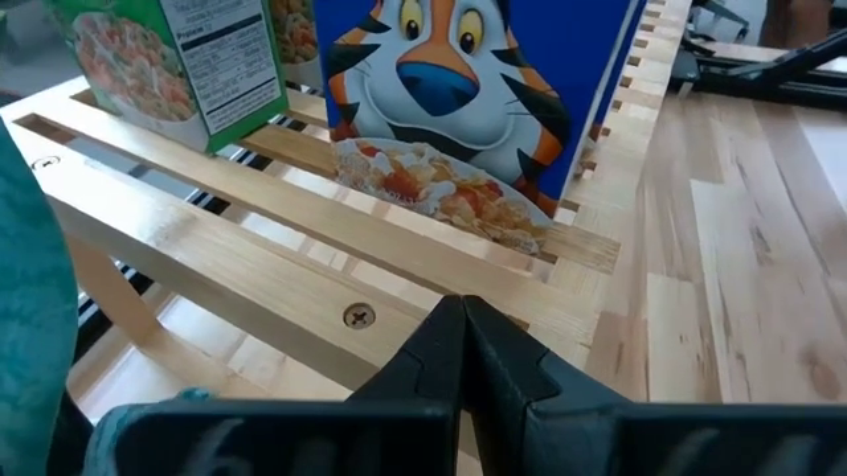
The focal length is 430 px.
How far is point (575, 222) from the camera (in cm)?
14.0
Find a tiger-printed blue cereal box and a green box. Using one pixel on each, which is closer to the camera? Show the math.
Tiger-printed blue cereal box: pixel (466, 79), depth ≈ 10.0 cm
Green box: pixel (178, 57), depth ≈ 13.2 cm
Comparison: 10.0 < 13.2
Closer to the camera: tiger-printed blue cereal box
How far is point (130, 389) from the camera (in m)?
0.269
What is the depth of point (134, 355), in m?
0.284
